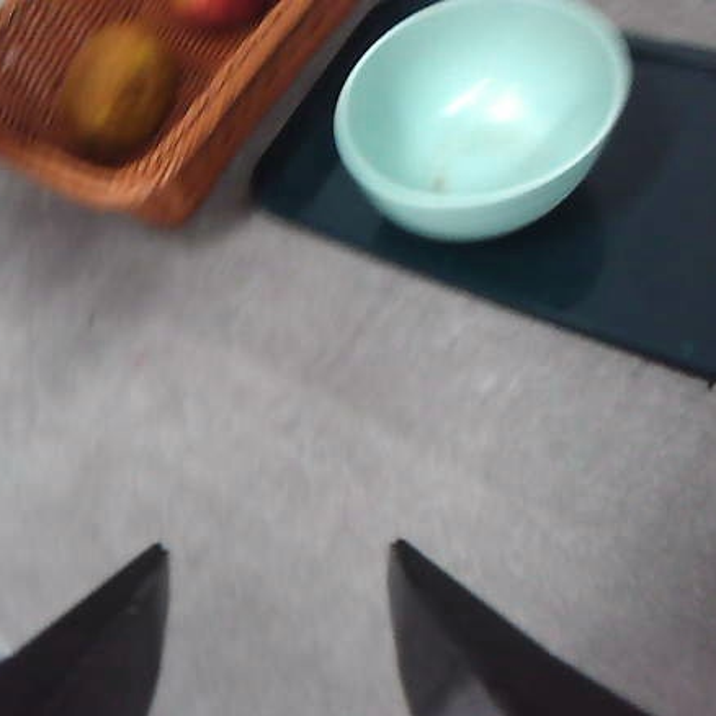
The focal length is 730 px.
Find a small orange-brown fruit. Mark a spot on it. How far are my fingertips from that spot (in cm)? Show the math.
Where the fingertips would meet: at (280, 567), depth ≈ 12.3 cm
Small orange-brown fruit: at (116, 85), depth ≈ 41.1 cm
Forward = object depth − fingertip depth = 41.1 − 12.3 = 28.8 cm
Right of the fingertips ≈ -8.8 cm
Down from the fingertips ≈ -19.9 cm
Straight-line distance = √(forward² + right² + down²) = √(28.8² + (-8.8)² + (-19.9)²) = 36.1 cm
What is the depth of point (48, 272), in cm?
43.7
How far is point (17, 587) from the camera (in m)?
0.35
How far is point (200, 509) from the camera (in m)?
0.34
